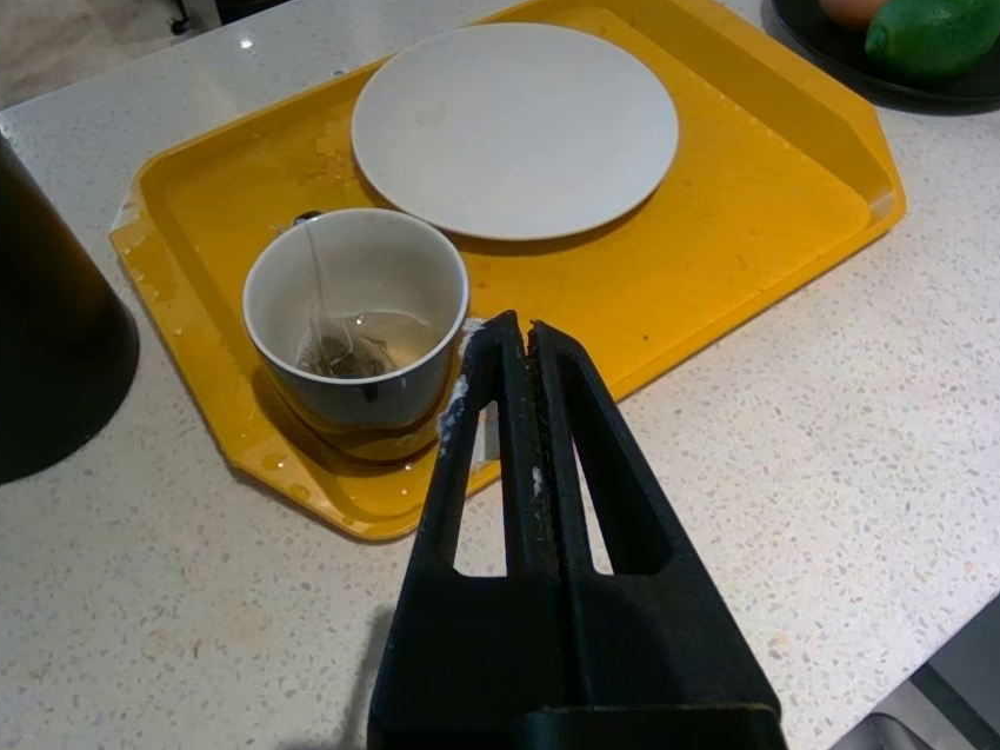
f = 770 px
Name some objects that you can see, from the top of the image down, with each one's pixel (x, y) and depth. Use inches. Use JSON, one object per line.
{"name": "white plate", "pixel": [512, 131], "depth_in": 19.1}
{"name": "white mug", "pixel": [371, 259], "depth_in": 13.4}
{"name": "tea bag", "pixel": [337, 346], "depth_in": 14.3}

